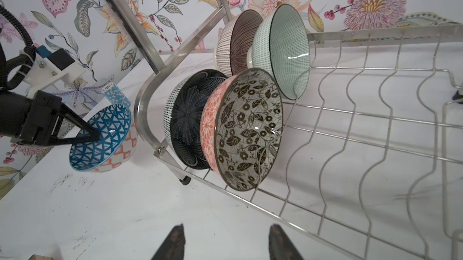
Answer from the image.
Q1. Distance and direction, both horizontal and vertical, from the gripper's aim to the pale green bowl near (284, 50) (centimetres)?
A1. 9.5 to the right, 5.0 up

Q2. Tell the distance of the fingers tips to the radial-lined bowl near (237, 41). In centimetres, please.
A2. 22.5

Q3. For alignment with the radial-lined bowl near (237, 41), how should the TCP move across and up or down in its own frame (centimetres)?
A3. 2.1 to the right, 6.4 up

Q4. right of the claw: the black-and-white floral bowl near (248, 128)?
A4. Yes.

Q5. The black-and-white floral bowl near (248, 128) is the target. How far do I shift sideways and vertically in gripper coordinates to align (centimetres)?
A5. 3.4 to the right, 3.0 down

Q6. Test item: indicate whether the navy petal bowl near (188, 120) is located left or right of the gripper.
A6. left

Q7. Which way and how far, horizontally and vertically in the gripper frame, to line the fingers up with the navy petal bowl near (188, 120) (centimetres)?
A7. 4.6 to the left, 2.7 down

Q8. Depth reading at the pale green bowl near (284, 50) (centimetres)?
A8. 29.2

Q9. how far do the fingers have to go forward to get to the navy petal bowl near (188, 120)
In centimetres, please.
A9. 18.2

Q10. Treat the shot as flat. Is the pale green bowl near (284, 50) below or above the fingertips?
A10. Above.

